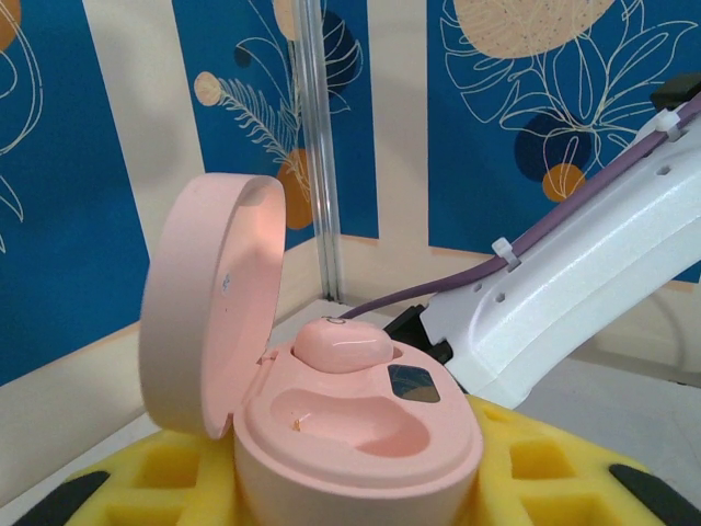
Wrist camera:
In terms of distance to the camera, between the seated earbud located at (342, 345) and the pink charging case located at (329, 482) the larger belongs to the seated earbud.
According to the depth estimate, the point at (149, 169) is 60.6 centimetres from the camera.
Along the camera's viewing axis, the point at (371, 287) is 94.6 centimetres out.
